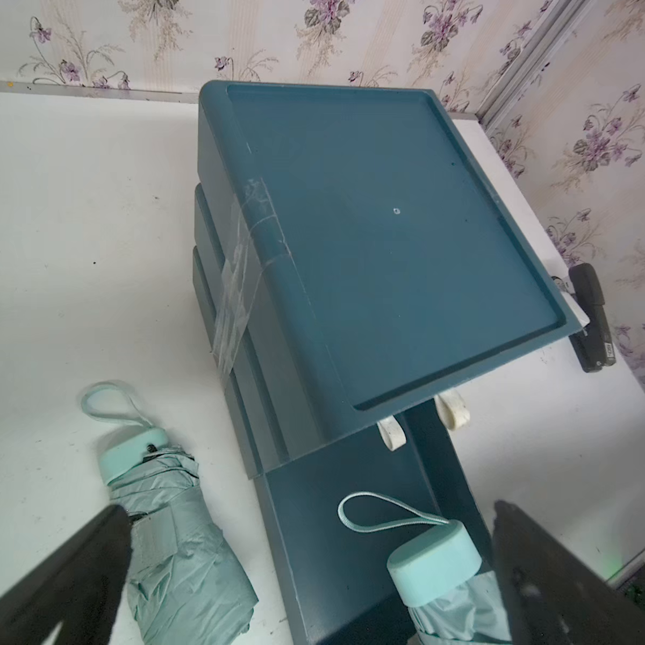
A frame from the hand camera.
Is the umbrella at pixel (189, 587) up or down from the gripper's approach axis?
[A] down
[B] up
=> [A]
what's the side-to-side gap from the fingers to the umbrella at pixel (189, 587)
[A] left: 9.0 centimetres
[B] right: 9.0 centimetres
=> [A]
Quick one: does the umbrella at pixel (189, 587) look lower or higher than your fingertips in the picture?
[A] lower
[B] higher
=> [A]
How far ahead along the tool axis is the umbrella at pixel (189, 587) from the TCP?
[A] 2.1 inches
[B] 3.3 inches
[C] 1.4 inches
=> [B]
